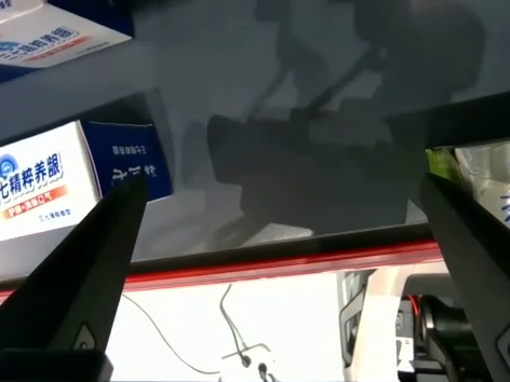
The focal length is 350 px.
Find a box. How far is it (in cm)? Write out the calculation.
Position in the image: (23, 190)
Edges: (19, 141), (45, 230)
Size in the image = sqrt((45 - 19)^2 + (230 - 141)^2) = 93 px
Physical size: about 3.9 cm
Distance from the camera = focal length * physical size / size in the image = 350 * 3.9 / 93 = 14.7 cm
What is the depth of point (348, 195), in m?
0.172
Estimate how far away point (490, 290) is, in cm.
8.9
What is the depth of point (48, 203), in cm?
14.4
